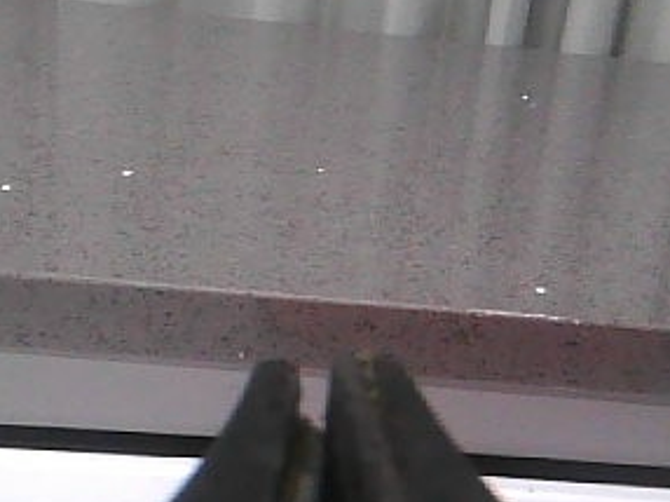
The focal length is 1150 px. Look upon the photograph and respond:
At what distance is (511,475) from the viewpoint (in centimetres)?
62.6

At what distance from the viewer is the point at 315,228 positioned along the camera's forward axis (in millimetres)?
660

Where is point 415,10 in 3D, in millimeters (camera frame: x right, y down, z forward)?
(85, -254, 1199)

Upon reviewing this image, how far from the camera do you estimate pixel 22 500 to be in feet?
1.82

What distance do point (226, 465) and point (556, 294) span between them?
534mm

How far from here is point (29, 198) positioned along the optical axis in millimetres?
652

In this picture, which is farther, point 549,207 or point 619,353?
point 549,207

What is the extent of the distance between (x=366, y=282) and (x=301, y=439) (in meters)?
0.49

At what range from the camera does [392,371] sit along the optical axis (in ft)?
0.39

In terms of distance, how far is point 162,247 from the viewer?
60.8cm

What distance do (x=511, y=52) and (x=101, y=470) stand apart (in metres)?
0.76

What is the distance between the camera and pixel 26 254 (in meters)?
0.58

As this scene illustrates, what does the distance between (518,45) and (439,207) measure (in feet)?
1.88

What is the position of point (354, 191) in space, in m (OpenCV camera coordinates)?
(0.013, -0.038, 0.729)

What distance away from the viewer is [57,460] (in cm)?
58.7

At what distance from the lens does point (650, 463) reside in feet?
2.05

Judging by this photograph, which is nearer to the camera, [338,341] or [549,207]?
[338,341]

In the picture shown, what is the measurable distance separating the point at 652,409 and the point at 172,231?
0.27 meters

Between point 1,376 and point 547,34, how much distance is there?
2.738 feet

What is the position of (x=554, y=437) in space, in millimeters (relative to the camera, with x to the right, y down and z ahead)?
(116, 98, 616)
